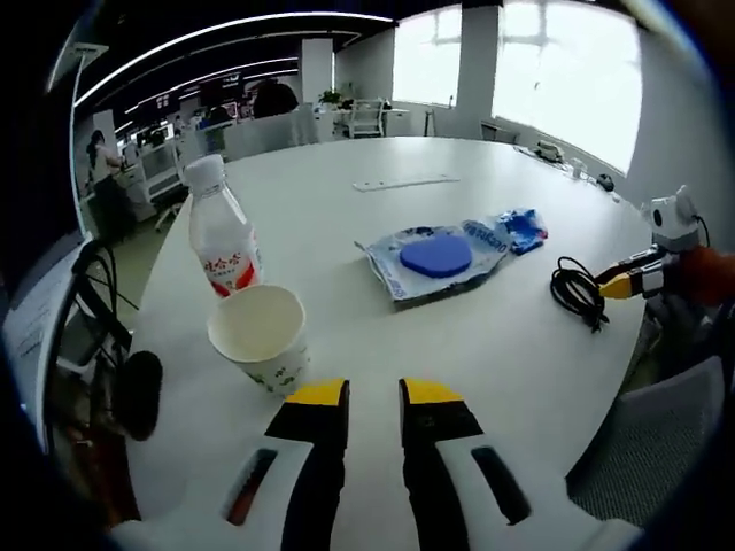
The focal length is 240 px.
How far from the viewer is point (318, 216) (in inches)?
16.20

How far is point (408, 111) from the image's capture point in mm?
2911

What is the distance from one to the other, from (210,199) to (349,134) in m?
3.40

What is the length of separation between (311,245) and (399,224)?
14.7 centimetres

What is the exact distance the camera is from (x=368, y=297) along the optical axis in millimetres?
272

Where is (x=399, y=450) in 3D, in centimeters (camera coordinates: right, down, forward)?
(1.8, 13.7, 15.0)

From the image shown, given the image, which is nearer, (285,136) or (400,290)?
(400,290)

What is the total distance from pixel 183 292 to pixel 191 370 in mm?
135

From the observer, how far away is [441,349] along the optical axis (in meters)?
0.22

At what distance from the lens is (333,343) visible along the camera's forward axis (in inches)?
8.88

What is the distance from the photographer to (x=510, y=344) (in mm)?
223

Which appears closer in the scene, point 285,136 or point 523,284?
point 523,284

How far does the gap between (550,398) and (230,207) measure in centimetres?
33.2

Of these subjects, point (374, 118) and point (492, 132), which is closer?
point (492, 132)

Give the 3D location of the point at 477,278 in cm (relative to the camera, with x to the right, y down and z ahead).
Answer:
(13.4, 0.7, 29.9)

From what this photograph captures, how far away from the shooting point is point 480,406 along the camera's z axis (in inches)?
6.88

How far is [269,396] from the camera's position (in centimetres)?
17.8
